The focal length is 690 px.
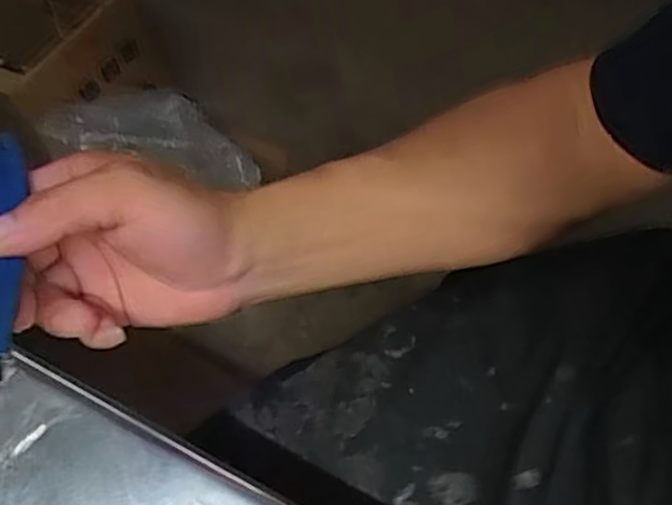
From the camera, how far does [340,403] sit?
0.537 m

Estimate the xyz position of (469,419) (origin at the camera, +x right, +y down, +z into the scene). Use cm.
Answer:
(9.8, 12.3, 49.7)

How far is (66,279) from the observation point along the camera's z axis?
0.331 meters

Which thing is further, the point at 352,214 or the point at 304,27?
the point at 304,27

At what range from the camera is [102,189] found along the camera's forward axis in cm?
28.9

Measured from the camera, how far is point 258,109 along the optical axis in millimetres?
1392

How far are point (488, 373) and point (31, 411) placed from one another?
304 millimetres

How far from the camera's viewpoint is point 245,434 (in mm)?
564

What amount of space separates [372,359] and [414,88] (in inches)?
42.57

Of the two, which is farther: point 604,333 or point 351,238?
point 604,333

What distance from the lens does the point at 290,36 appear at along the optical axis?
131.2 cm

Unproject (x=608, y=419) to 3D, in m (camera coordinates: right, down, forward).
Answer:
(0.163, 0.100, 0.403)

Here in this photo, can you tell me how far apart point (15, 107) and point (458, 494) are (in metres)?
0.876

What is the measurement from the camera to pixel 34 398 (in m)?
0.406

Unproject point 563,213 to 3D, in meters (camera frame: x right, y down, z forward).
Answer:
(0.126, -0.021, 0.379)

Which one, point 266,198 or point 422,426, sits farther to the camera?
point 422,426

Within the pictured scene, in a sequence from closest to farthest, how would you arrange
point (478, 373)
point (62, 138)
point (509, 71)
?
point (478, 373), point (62, 138), point (509, 71)

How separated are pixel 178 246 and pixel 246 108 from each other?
44.06 inches

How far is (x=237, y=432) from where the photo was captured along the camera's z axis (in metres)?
0.568

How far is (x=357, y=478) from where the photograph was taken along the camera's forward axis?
0.517 m

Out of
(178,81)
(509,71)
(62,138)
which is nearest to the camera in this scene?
(62,138)

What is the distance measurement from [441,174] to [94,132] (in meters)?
0.725

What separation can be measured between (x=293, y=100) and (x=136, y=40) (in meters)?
0.376
